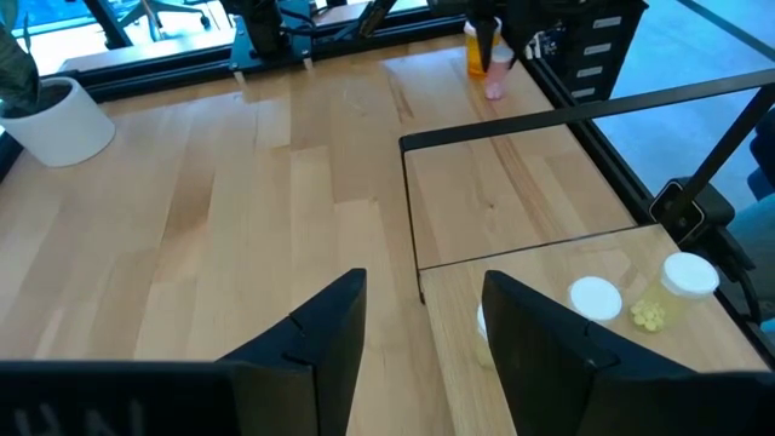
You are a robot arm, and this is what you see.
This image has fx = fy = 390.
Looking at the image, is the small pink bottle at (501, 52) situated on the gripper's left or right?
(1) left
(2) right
2
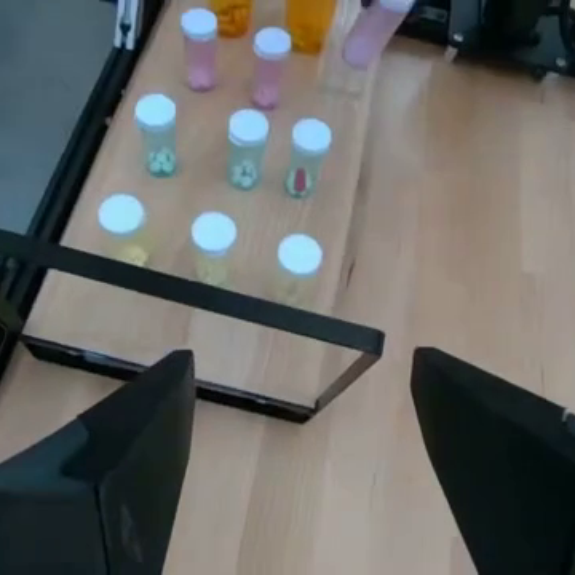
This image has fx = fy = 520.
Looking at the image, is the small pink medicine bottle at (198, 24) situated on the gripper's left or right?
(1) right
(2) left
2
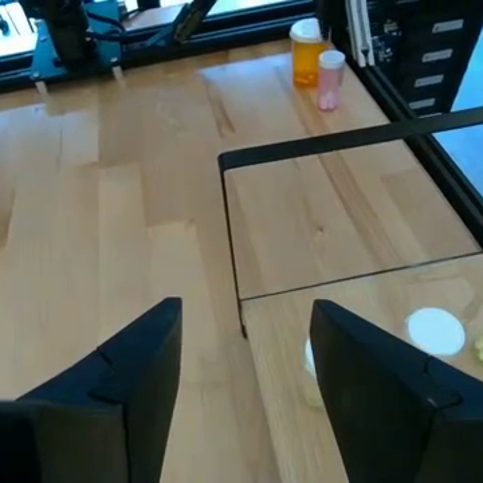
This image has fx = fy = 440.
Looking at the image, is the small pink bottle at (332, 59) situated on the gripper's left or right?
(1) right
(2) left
1
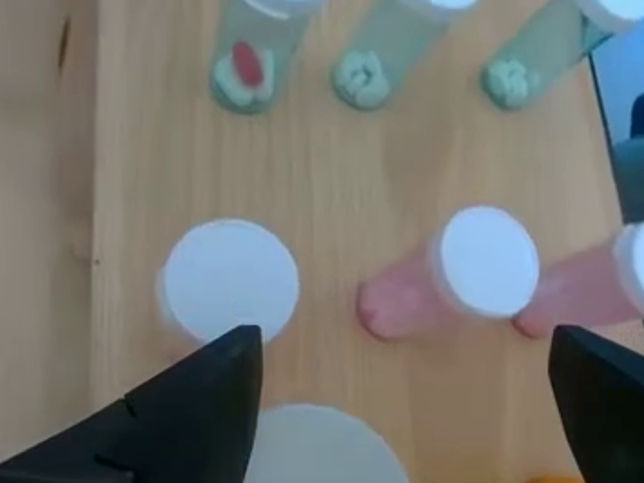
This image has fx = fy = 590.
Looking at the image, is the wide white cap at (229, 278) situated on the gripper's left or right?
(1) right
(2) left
2
